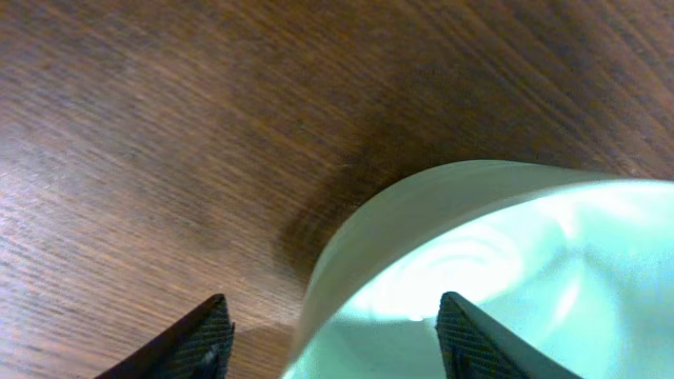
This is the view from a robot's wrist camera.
distance camera the spot at x=275, y=88
Use a full sentence. Measured from the camera, the spot at x=275, y=88 is 3.6 inches away.
What depth would a depth sensor at the camera report for the spot at x=567, y=356? Tell me briefly. The spot at x=567, y=356 is at a depth of 4.9 inches.
Tell me the distance from the viewpoint to the spot at x=373, y=47. Use a full sentence. The distance between the lens and the spot at x=373, y=47 is 3.5 inches.
How far away does the spot at x=353, y=19 sit from the point where this was shot? Use a full sentence. The distance from the camera to the spot at x=353, y=19 is 3.4 inches.
Please give distance of the spot at x=262, y=19 from the spot at x=594, y=87. Use a full sentence. The direct distance between the spot at x=262, y=19 and the spot at x=594, y=87 works out to 3.8 inches.
I'd like the distance from the camera to the spot at x=262, y=19. Use a full sentence. The z-distance from the camera to the spot at x=262, y=19 is 3.3 inches.
